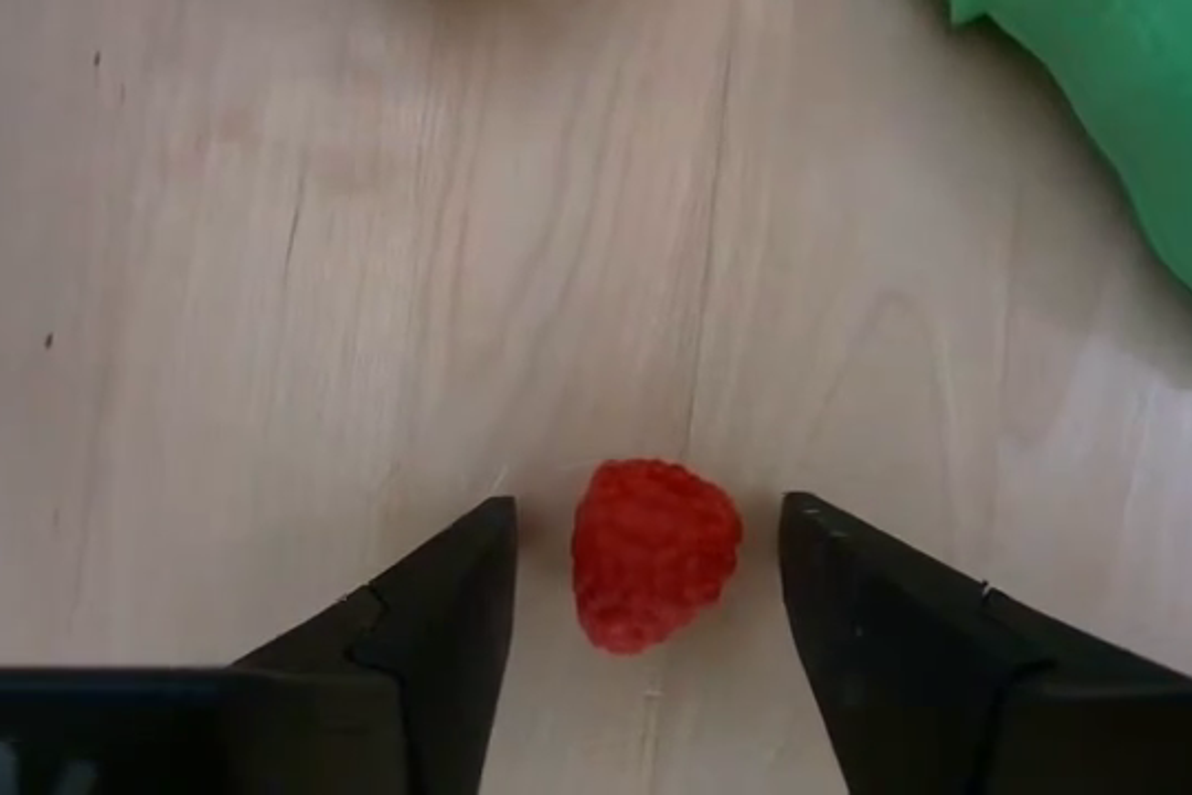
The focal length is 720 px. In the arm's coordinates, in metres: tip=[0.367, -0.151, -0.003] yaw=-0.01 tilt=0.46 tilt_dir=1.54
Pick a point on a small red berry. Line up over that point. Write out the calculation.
Small red berry: pixel (656, 550)
Where the gripper would land: (631, 529)
Offset right in the image: about 0.002 m
Offset up in the image: about -0.002 m
Image right, in the arm's axes = (cos(yaw), sin(yaw)) = (cos(-0.01), sin(-0.01)) = (1.000, -0.010)
Image up, in the arm's axes = (-sin(yaw), cos(yaw)) = (0.010, 1.000)
Move = offset right * image right + offset up * image up = 0.002 * (1.000, -0.010) + (-0.002) * (0.010, 1.000) = (0.002, -0.002) m
Target = tip + move = (0.367, -0.151) + (0.002, -0.002) = (0.369, -0.153) m
Length of the move = sqrt(0.002^2 + (-0.002)^2) = 0.003 m
Already lined up (within 0.02 m)? 0.003 < 0.02, so yes
